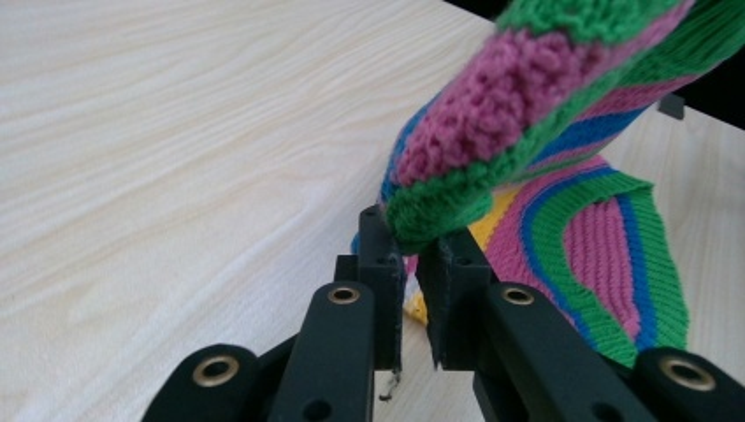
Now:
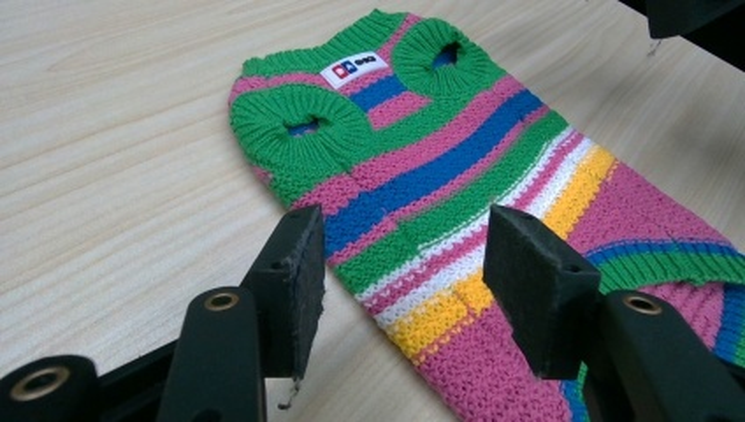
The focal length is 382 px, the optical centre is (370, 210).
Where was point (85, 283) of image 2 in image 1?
out of view
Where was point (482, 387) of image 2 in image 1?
hidden
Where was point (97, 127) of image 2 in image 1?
out of view
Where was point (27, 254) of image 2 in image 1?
out of view
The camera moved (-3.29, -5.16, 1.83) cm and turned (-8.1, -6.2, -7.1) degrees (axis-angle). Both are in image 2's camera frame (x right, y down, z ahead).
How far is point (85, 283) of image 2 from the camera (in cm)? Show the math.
Match in image 1: out of view, so can't triangulate
Estimated depth ≈ 13.4 cm
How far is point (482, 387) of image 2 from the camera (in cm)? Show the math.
Match in image 1: hidden, so can't triangulate
Estimated depth ≈ 12.8 cm
